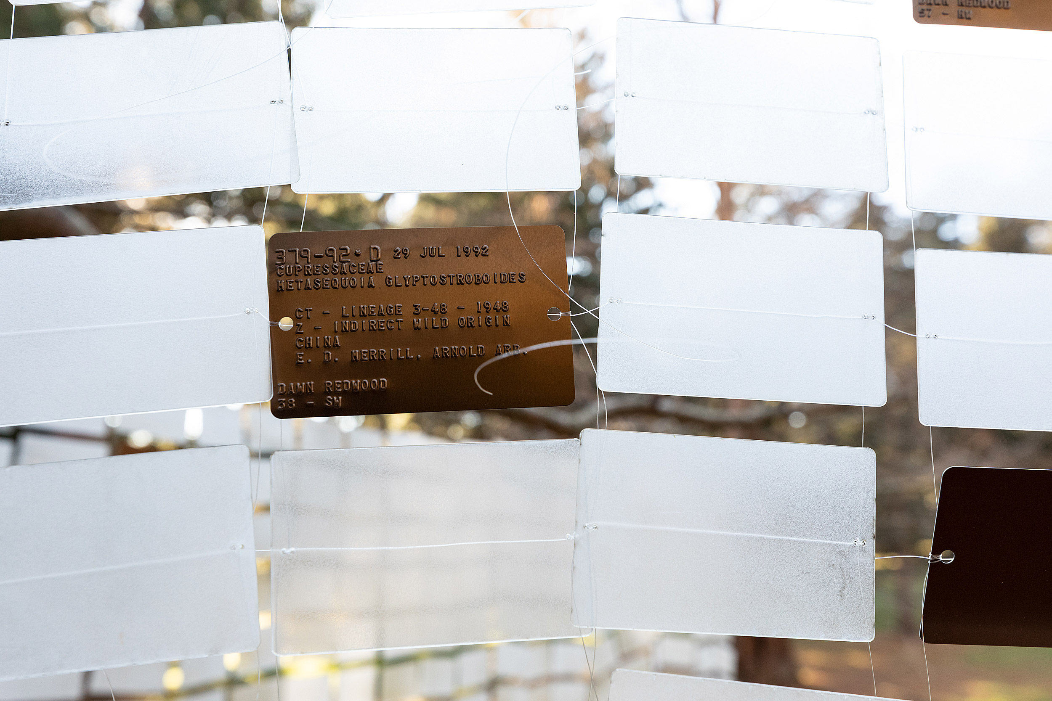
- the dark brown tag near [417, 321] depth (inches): 7.3
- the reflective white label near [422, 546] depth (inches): 7.2
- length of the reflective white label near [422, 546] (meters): 0.085
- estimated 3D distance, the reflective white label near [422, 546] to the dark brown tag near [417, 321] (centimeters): 6.4
